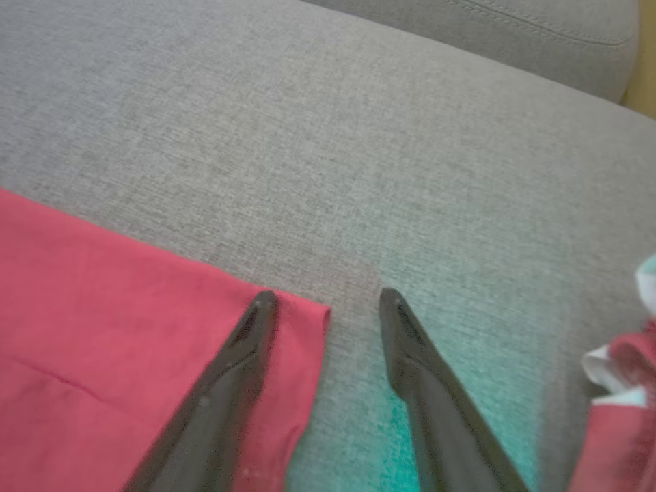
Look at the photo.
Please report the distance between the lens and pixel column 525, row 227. 13 cm.
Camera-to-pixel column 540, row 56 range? 29 cm.
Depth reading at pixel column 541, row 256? 12 cm.
